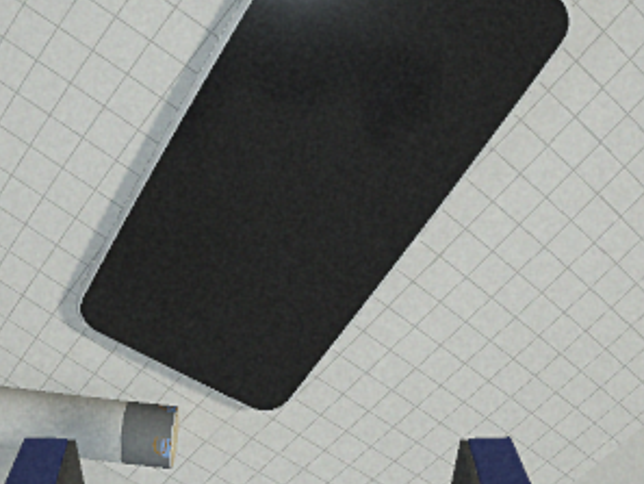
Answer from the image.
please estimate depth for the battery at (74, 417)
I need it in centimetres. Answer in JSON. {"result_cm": 23.8}
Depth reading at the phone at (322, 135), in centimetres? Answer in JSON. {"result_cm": 20.6}
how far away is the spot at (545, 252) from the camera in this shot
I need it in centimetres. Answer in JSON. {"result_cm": 23.3}
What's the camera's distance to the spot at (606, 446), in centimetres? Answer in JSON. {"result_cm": 27.1}
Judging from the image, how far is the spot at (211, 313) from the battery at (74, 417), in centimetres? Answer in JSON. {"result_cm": 5.8}
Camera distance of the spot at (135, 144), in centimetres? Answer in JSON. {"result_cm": 21.4}
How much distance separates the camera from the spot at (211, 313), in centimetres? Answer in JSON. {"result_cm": 23.1}
